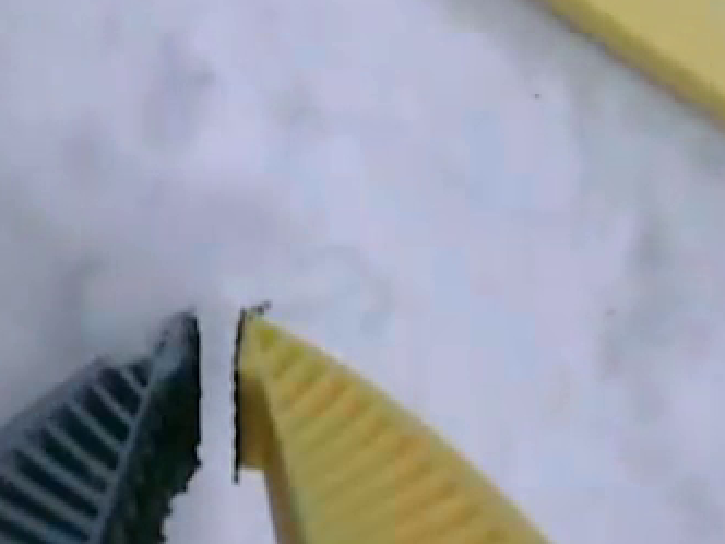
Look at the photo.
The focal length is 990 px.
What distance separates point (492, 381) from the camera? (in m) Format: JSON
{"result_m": 0.13}

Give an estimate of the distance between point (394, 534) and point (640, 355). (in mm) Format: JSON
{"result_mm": 52}

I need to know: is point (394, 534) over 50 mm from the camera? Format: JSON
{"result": true}

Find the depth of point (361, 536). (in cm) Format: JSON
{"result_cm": 10}

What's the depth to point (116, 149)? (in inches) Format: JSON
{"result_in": 5}

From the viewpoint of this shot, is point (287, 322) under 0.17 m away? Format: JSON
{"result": true}

